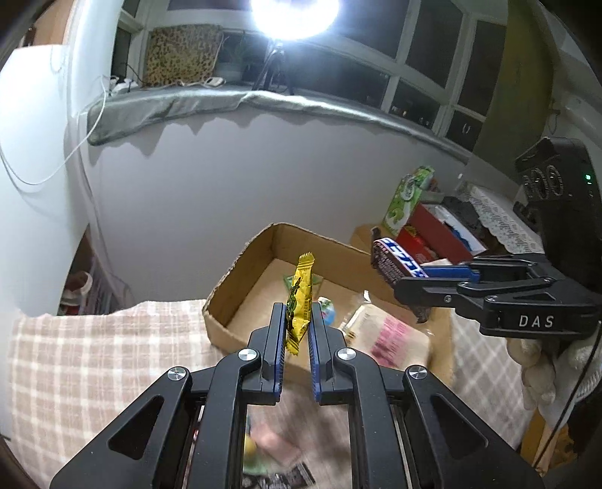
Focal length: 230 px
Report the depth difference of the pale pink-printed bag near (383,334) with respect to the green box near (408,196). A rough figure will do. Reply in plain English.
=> Looks like -603 mm.
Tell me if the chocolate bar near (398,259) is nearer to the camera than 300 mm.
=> yes
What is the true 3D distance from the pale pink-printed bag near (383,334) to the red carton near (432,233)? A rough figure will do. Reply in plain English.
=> That's roughly 688 mm.
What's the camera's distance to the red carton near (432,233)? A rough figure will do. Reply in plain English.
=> I'd say 753 mm.
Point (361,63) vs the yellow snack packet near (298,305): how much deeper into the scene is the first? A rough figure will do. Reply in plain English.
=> Roughly 971 mm farther from the camera.
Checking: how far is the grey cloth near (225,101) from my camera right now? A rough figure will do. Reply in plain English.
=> That's 442 mm.
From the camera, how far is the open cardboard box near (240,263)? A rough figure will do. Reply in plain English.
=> Roughly 247 mm from the viewpoint.
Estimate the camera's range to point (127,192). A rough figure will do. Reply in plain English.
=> It's roughly 487 mm from the lens.
